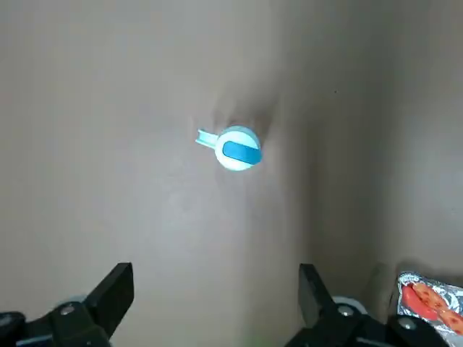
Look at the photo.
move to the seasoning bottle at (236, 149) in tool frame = 1 cm right / 6 cm up / 23 cm forward
